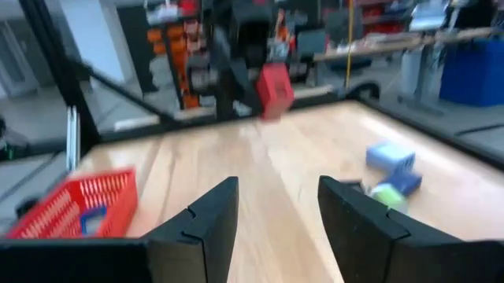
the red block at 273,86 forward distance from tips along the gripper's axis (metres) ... 0.19
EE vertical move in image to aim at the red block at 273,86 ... up
